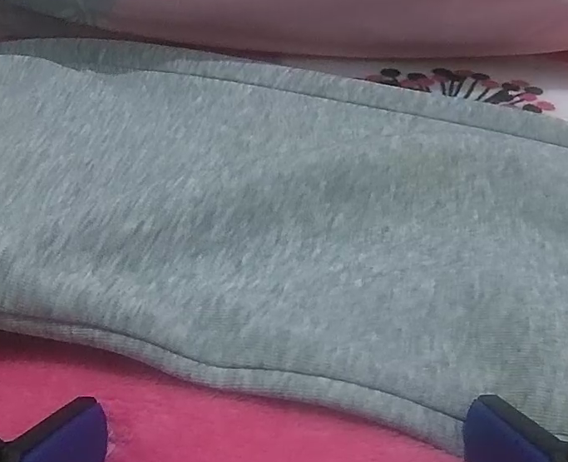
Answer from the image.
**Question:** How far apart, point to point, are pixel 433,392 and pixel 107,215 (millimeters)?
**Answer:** They're about 106 millimetres apart.

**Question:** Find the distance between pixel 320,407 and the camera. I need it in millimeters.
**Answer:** It's 150 millimetres away.

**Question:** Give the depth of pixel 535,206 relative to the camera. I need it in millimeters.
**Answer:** Roughly 211 millimetres from the viewpoint.

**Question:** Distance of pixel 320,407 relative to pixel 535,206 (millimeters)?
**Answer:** Somewhere around 115 millimetres.

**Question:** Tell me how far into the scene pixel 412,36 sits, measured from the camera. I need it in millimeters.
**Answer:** I'd say 314 millimetres.

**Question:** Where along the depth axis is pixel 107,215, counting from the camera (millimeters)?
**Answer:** Pixel 107,215 sits about 181 millimetres away.

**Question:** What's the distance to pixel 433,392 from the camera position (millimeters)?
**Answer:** That's 148 millimetres.

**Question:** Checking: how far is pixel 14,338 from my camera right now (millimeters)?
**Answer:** Looks like 166 millimetres.

